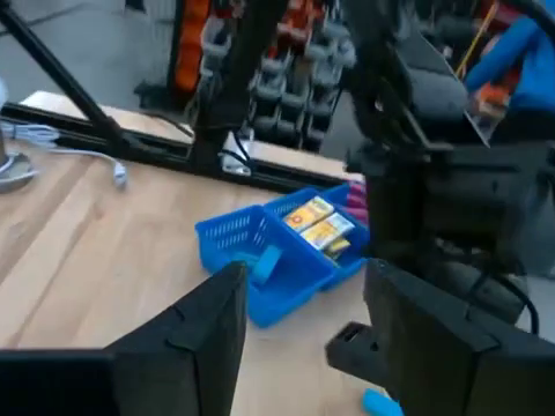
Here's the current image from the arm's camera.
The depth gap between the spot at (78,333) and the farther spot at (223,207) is 23.5cm.
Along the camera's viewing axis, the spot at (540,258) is 22.9cm out.
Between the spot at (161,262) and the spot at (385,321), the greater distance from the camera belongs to the spot at (161,262).
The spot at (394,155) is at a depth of 26.1cm.
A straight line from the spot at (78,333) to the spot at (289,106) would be 204.9cm long.
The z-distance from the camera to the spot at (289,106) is 225.8cm.
